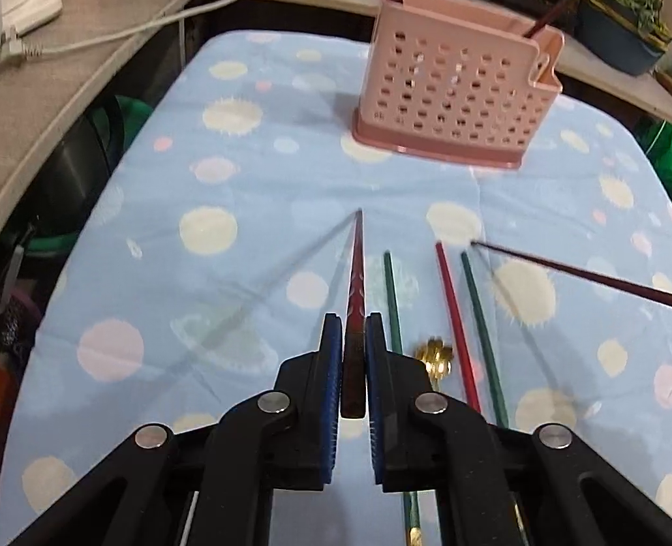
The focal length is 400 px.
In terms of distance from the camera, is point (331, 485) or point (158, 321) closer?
point (331, 485)

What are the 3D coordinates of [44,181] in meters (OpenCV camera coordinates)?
(-0.381, -0.104, 0.411)

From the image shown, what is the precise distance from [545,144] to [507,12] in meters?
0.425

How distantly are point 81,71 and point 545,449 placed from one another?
1.330 ft

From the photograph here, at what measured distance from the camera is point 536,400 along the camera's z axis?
0.840 ft

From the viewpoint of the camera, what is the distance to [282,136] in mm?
363

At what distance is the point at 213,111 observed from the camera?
14.57 inches

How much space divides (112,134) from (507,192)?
0.583 m

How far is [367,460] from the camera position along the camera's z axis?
0.737 ft

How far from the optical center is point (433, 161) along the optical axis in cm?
37.2

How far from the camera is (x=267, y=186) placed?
32.5 cm

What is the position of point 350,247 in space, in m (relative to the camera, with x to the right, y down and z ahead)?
(0.011, -0.019, 0.305)

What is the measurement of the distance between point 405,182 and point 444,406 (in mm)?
296

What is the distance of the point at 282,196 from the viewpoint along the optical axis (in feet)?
1.059

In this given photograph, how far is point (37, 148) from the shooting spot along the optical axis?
22.7 centimetres

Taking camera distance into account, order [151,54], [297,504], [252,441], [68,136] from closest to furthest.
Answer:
[252,441] < [297,504] < [68,136] < [151,54]

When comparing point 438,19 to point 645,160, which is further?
point 645,160
